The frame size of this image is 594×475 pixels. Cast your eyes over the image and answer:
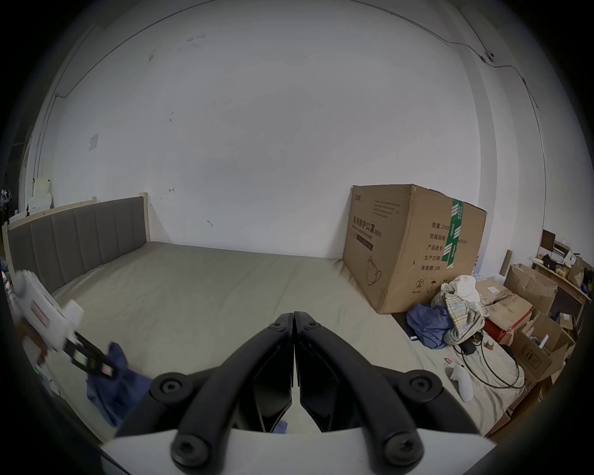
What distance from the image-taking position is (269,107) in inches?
36.21

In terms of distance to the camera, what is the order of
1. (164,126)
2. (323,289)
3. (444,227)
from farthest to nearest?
(164,126) → (323,289) → (444,227)

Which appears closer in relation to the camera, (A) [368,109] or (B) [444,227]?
(B) [444,227]

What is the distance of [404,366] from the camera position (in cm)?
34.9

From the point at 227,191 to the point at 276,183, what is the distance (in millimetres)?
323

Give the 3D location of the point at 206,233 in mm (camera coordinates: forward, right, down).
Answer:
(1123, -629, -30)

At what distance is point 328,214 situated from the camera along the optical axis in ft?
3.669

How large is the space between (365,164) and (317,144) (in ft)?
1.113

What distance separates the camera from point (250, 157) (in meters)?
1.006

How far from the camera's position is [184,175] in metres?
1.010

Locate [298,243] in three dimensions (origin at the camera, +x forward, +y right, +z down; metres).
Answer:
(1.164, 0.010, 0.039)

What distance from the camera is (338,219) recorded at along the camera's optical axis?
113.1 centimetres

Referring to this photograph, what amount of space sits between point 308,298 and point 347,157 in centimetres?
87.6

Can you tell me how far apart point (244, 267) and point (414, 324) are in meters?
0.824

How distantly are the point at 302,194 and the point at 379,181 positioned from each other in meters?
0.531

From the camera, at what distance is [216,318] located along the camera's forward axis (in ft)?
1.628

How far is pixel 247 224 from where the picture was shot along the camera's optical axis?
111.9cm

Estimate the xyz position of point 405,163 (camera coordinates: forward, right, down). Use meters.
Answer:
(1.030, 0.774, -0.535)

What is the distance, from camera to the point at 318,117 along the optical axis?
948 millimetres

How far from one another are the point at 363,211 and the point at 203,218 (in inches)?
40.07

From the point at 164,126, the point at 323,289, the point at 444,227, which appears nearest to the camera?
the point at 444,227

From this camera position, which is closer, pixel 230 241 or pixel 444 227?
pixel 444 227

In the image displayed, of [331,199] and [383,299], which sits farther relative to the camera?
[331,199]
